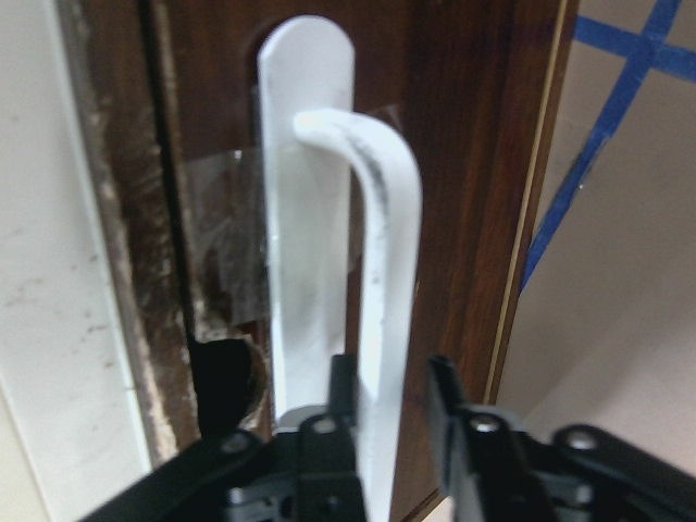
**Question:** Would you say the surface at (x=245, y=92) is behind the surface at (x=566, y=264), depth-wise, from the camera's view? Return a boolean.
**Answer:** False

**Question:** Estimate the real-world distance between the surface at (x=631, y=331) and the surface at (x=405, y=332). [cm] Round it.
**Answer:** roughly 16 cm

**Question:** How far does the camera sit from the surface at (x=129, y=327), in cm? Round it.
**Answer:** Depth: 12 cm.

